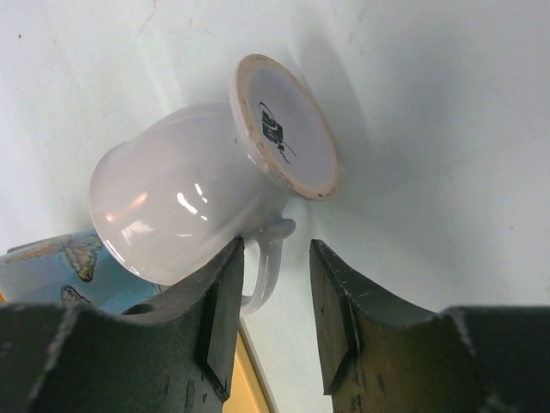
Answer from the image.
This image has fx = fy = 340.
side shift to align with the handle @ (270, 237) ... 3 mm to the left
tool tip to the light blue mug @ (65, 268) ... 120 mm
remaining end effector advance to the handle @ (270, 237) ... 7 mm
